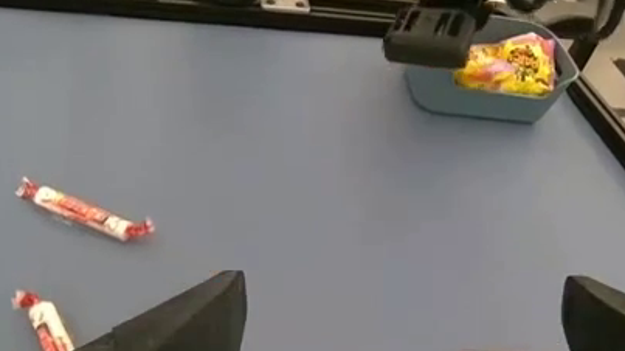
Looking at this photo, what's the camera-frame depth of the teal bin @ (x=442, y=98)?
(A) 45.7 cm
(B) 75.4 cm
(A) 45.7 cm
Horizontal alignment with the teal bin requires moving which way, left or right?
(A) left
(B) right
(B) right
